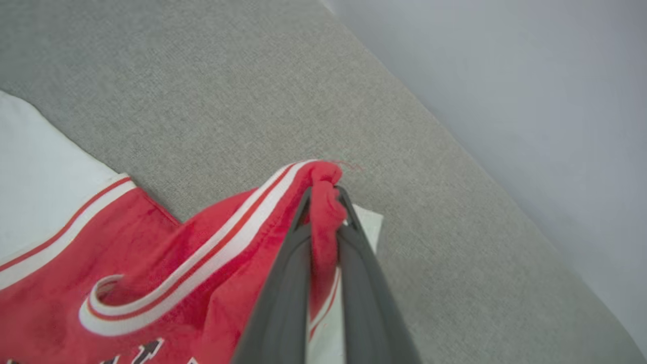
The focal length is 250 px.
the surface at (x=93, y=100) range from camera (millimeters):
172
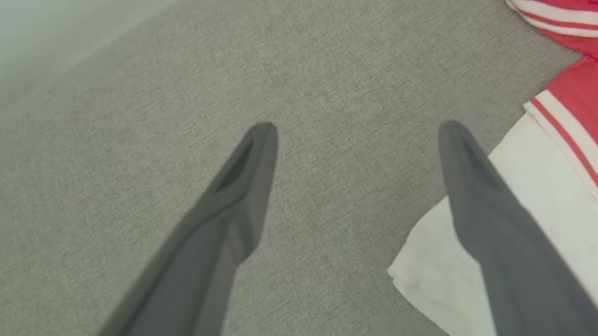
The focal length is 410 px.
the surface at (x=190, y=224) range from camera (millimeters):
80
